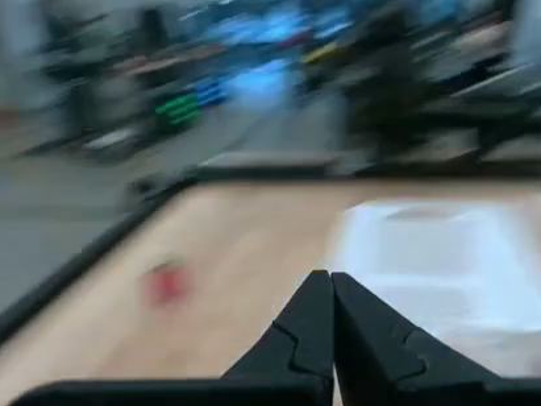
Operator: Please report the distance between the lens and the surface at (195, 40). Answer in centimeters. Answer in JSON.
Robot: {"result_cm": 392.0}
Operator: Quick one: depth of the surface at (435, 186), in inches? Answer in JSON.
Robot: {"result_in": 26.2}
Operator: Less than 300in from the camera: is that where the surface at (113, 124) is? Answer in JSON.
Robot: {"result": true}
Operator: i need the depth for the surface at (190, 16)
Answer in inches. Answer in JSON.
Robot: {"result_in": 152.0}
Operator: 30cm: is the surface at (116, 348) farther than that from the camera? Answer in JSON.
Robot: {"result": true}
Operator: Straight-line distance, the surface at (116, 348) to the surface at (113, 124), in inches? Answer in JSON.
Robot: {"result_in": 155.0}
